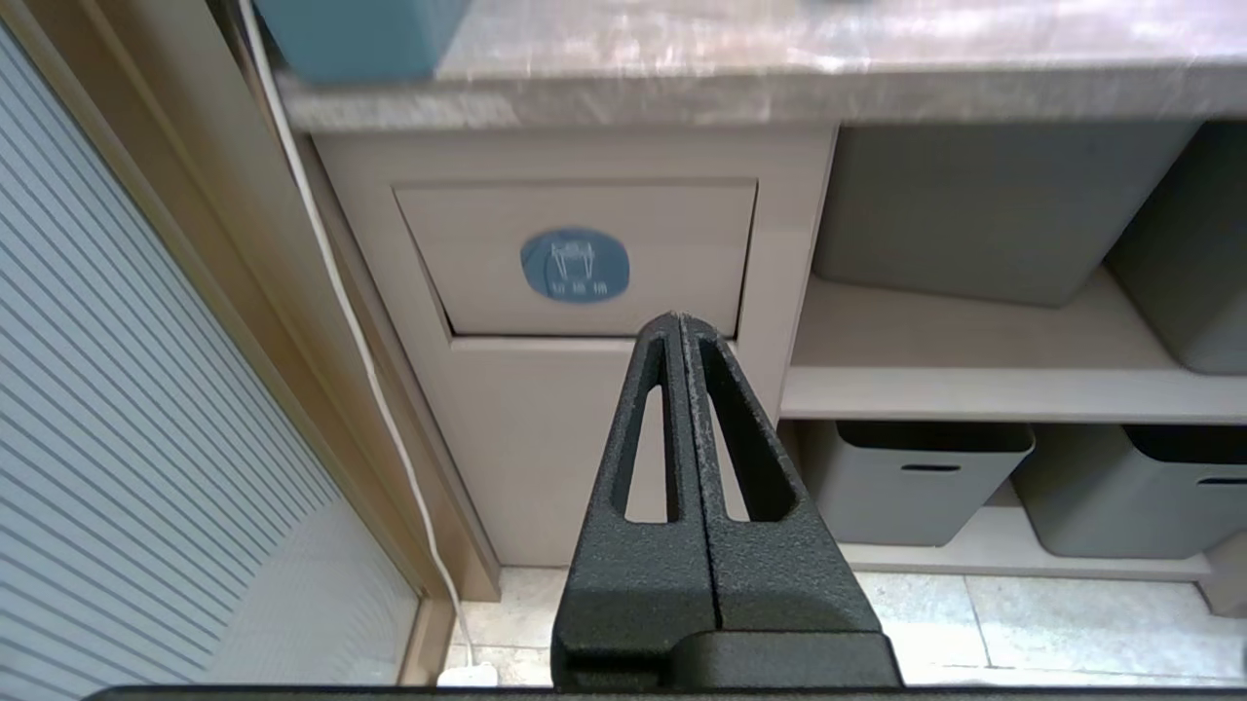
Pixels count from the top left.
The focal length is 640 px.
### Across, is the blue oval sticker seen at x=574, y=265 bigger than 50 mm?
yes

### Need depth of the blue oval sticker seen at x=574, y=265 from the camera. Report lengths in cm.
The camera is 60 cm from the blue oval sticker seen at x=574, y=265.

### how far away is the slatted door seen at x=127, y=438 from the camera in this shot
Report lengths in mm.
Somewhere near 436 mm.

